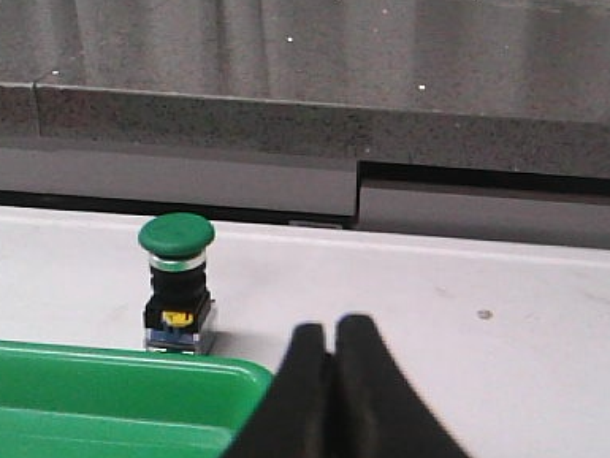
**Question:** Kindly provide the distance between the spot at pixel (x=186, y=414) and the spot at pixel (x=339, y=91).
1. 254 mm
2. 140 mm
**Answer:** 1

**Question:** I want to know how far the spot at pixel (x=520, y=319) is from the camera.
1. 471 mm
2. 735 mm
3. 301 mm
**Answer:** 1

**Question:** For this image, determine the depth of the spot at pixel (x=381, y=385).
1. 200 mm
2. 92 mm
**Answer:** 2

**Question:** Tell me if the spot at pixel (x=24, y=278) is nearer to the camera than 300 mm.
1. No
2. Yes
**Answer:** 1

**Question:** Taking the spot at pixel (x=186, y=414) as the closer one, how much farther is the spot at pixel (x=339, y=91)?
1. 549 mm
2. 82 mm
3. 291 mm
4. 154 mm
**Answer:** 4

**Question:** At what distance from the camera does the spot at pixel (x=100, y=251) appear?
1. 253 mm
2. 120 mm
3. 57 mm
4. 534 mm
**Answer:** 4

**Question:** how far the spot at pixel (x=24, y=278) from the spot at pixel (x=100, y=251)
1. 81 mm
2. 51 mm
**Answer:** 2

